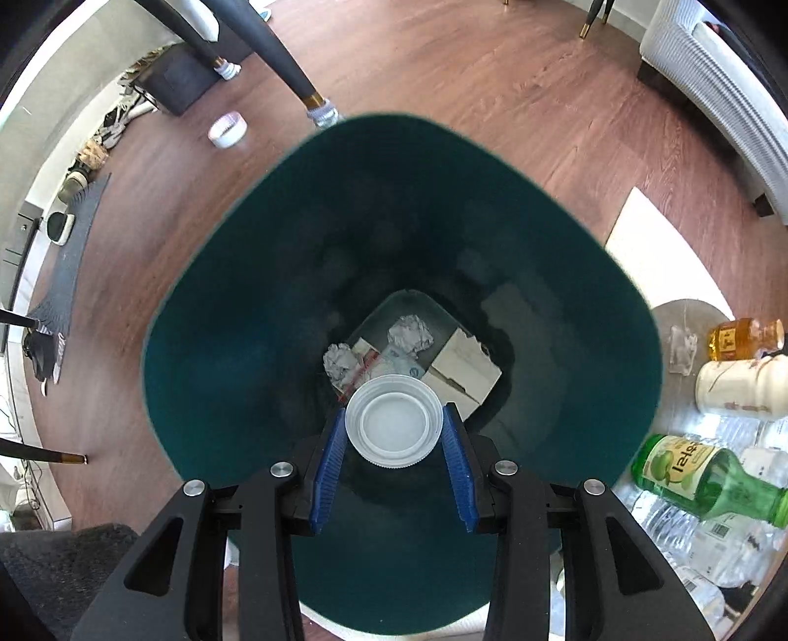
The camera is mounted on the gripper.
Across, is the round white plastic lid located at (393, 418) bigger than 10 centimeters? No
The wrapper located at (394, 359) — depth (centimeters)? Looks like 35.3 centimeters.
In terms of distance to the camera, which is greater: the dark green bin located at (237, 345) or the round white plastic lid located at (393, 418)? The dark green bin, by depth.
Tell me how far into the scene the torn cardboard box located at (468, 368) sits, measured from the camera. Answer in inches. It's about 13.4 inches away.
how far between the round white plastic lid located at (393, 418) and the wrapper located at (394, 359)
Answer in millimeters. 230 millimeters
